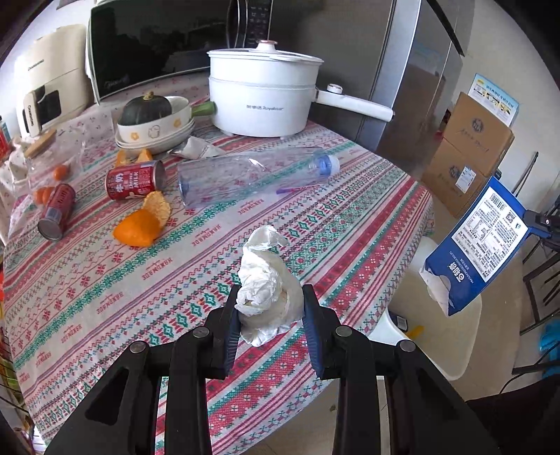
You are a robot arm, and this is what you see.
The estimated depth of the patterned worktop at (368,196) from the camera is 32.0 cm.
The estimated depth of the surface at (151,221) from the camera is 22.2 cm.
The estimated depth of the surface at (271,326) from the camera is 10.7 cm.
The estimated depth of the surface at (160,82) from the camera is 36.5 cm.
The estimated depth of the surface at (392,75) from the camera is 36.1 cm.
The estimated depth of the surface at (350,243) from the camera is 25.4 cm.
